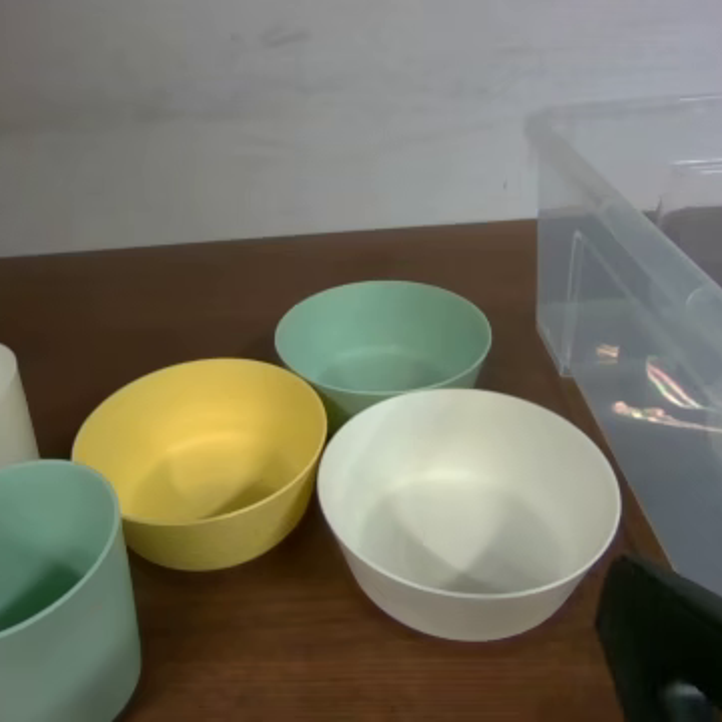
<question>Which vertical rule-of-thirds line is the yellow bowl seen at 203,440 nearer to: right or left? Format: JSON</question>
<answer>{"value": "left"}</answer>
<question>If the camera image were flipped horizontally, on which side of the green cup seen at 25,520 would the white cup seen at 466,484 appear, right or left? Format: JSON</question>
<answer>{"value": "left"}</answer>
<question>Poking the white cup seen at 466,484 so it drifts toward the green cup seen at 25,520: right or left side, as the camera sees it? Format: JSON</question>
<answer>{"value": "right"}</answer>
